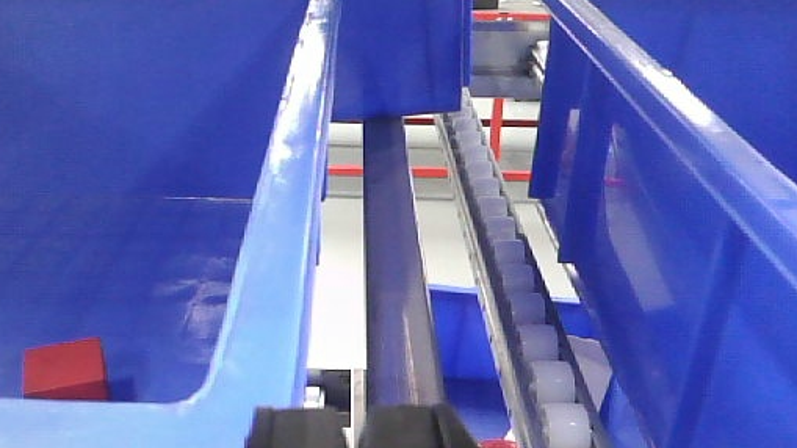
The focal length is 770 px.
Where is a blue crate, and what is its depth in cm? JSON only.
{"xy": [274, 259], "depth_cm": 20.1}
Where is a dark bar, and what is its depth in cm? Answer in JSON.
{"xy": [398, 259], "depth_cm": 52.1}
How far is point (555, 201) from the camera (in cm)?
57.6
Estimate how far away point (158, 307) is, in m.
0.47
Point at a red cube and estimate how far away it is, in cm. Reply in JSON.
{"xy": [63, 365], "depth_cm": 36.7}
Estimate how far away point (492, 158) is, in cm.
70.3
